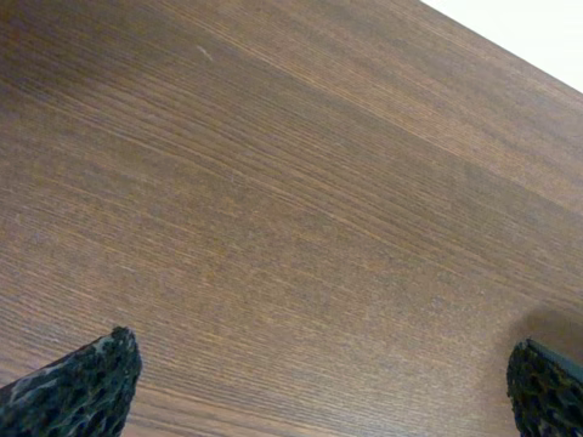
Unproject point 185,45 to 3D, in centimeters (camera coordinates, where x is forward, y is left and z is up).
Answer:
(30.9, 8.0, 13.2)

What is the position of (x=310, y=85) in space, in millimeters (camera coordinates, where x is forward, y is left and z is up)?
(324, -16, 109)

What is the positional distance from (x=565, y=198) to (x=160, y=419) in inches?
15.26

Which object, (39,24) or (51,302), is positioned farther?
(39,24)

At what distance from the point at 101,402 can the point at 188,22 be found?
0.301 m

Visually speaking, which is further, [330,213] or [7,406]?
[330,213]

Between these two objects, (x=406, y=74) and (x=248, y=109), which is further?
(x=406, y=74)

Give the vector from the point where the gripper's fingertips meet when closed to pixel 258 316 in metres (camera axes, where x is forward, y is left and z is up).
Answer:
(0.174, 0.030, -0.032)

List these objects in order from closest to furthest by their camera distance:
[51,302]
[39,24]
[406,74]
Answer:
[51,302]
[39,24]
[406,74]

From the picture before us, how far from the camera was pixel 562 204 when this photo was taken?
0.353m

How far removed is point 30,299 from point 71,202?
0.203ft

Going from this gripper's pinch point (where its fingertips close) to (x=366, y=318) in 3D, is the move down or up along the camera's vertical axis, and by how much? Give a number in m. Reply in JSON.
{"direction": "down", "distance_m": 0.039}

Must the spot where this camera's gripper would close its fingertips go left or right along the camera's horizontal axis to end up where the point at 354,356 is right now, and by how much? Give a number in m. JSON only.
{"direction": "right", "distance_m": 0.036}

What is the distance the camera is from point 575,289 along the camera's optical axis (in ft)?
1.089

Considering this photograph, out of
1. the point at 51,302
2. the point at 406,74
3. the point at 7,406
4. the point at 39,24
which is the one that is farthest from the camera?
the point at 406,74

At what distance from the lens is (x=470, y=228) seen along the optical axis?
12.73 inches

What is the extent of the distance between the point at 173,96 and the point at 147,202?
3.21 inches

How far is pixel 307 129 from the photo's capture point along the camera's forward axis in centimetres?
31.4

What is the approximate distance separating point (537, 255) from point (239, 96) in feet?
0.952

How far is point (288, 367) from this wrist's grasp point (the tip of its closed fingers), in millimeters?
183

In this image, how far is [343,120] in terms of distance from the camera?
1.059 ft

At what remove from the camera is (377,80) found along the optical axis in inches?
13.40

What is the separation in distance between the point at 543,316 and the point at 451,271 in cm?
9.7

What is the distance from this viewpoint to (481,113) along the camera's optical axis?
0.359 m

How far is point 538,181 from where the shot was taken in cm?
35.4

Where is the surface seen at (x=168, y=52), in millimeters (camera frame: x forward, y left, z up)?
(304, 91, 124)

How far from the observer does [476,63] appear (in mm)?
373
